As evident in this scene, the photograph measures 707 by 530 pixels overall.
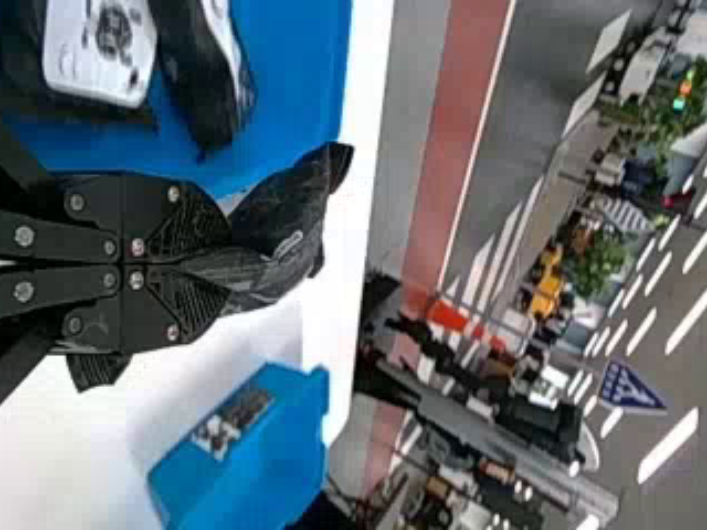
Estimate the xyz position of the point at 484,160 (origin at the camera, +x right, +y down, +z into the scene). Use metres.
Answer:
(1.084, -0.863, 3.860)

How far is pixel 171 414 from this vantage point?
19.47 inches

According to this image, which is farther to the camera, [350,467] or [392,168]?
[350,467]

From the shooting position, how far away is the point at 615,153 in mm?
9297

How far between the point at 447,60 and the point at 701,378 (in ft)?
15.998

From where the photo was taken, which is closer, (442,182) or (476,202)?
(442,182)

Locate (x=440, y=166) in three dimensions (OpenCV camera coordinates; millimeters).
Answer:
(577, -646, 3107)

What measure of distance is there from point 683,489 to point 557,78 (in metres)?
4.208

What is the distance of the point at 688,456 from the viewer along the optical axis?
14.786 feet

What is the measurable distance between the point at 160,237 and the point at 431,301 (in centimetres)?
429.1

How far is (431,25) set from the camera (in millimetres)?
2179

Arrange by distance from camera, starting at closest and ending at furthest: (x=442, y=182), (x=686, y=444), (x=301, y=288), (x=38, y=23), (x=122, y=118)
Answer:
(x=38, y=23) < (x=122, y=118) < (x=301, y=288) < (x=442, y=182) < (x=686, y=444)

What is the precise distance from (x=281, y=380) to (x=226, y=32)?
1.313ft

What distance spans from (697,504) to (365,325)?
153.40 inches

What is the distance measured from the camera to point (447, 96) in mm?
2727

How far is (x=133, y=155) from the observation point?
0.308 meters

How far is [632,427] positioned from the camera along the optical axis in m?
6.558

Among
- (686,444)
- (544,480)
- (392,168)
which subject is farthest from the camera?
(686,444)

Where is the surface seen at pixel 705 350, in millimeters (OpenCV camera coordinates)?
(4133, 1000, 5315)

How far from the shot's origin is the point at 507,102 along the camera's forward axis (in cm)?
369.9

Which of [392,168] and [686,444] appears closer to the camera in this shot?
[392,168]

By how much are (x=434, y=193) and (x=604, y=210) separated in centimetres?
907.3

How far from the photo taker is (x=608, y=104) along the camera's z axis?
25.832ft
